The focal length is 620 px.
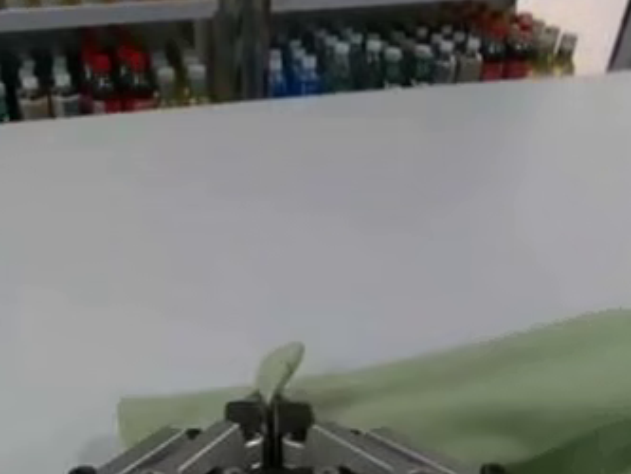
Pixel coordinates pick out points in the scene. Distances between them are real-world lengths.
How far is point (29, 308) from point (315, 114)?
33.1cm

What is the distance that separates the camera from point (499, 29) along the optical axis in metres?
1.607

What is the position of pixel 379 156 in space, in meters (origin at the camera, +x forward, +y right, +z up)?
(0.511, 0.049, 0.064)

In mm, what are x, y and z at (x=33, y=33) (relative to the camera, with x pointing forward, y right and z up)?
(1335, -634, 457)

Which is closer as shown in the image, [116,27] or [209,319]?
[209,319]

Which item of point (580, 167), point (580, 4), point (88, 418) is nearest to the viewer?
point (88, 418)

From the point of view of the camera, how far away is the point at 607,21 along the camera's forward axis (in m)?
2.333

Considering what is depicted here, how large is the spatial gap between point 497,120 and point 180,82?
0.928 meters

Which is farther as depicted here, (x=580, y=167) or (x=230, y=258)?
(x=580, y=167)

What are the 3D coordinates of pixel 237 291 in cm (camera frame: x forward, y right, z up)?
(34.6, -4.4, -3.0)

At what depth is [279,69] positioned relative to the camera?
1416 mm

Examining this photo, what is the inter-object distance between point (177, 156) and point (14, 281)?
0.603 ft

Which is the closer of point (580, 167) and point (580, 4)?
point (580, 167)

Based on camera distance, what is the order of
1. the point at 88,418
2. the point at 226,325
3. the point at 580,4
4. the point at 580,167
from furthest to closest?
the point at 580,4
the point at 580,167
the point at 226,325
the point at 88,418

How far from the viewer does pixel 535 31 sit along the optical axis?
1676 mm

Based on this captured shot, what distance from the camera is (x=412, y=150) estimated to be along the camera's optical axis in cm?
52.3

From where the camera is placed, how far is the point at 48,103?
1220mm

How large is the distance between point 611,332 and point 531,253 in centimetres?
10.6

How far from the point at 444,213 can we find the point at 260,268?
147mm

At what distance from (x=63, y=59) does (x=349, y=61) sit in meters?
0.648

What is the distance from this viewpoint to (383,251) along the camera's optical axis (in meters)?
0.398

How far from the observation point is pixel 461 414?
0.273m

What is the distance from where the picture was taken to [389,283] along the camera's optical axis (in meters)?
0.368
